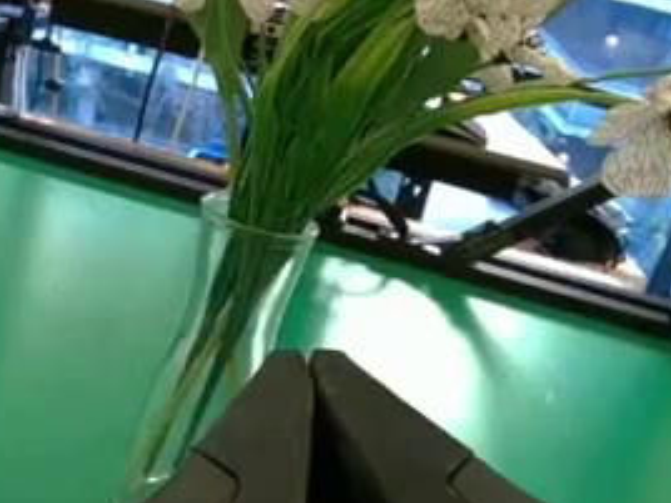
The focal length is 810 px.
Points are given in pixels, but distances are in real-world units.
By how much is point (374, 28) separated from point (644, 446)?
0.452 meters

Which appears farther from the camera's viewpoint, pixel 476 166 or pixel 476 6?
pixel 476 166

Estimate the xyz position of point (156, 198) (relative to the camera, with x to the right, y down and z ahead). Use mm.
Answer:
(-173, -50, 763)

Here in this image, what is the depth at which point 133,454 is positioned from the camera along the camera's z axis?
34.7 centimetres

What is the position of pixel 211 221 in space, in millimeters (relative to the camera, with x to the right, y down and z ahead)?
(-47, -11, 299)

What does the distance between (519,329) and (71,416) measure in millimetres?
438

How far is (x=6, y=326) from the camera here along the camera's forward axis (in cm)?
47.0

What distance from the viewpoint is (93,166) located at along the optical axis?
77.1 cm

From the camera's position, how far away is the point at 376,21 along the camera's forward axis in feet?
0.774

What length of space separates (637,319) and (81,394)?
1.859 ft

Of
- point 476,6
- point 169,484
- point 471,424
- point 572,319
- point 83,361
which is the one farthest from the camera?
point 572,319

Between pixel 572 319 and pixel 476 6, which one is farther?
pixel 572 319

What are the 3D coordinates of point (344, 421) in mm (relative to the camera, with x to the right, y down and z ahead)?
(1, 18, 84)

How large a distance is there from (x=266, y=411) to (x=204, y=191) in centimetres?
70.6

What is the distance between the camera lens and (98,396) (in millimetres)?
435

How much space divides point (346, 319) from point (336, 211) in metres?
0.189

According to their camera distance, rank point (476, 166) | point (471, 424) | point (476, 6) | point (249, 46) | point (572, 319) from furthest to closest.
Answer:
1. point (476, 166)
2. point (572, 319)
3. point (471, 424)
4. point (249, 46)
5. point (476, 6)

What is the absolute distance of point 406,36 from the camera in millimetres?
235

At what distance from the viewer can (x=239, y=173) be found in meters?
0.288

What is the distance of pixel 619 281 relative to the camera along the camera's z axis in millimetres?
874

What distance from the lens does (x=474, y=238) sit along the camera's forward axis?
2.673ft

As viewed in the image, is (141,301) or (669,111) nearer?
(669,111)

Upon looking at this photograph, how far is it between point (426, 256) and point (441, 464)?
28.75 inches
